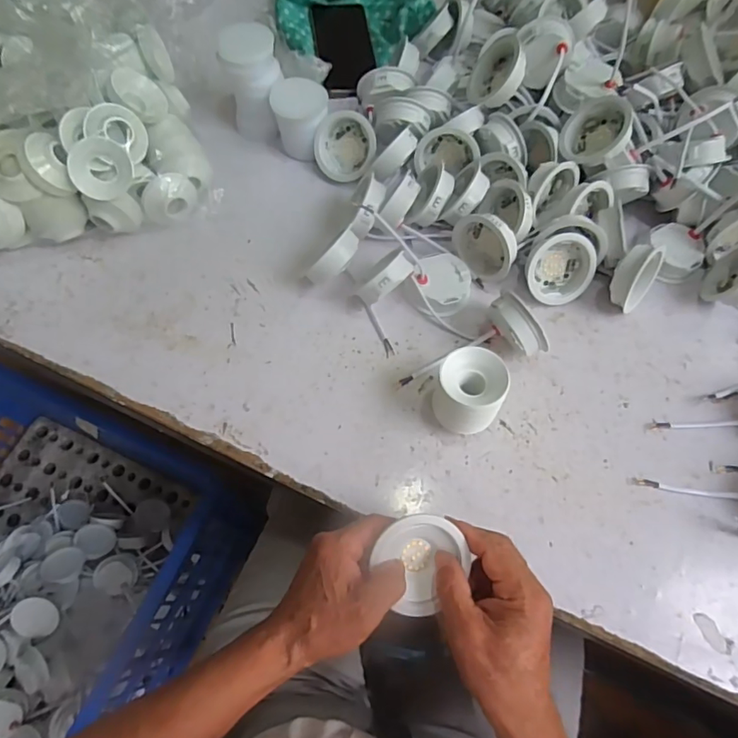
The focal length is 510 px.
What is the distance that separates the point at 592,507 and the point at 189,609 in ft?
2.62

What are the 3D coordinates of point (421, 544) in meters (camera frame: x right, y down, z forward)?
(0.039, 0.132, 0.381)

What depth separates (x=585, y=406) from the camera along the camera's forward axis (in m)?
0.49

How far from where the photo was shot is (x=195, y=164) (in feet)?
1.77

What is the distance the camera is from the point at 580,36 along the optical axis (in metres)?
0.57

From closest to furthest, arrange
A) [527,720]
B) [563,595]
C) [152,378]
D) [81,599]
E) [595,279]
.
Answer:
1. [527,720]
2. [563,595]
3. [152,378]
4. [595,279]
5. [81,599]

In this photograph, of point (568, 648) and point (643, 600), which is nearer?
point (643, 600)

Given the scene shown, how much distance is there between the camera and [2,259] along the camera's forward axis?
537 millimetres

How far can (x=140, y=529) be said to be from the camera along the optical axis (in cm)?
102.6

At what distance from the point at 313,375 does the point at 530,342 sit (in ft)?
0.67

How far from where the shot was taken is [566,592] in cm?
41.8

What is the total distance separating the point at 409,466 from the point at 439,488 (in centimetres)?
3.3

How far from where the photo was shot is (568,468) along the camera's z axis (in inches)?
18.13

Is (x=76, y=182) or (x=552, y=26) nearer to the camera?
(x=76, y=182)

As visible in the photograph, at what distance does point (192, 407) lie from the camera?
0.47 meters

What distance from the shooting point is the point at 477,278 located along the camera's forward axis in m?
0.54

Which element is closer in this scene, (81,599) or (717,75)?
(717,75)

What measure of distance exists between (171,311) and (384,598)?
350 millimetres

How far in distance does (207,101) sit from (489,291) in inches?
16.91

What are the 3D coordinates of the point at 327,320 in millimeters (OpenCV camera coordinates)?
(-43, -50, 516)

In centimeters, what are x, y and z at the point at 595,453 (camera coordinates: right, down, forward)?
(21.0, 7.8, 46.8)

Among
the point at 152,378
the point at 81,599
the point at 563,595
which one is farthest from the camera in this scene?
the point at 81,599

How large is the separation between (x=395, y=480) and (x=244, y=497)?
0.62 meters
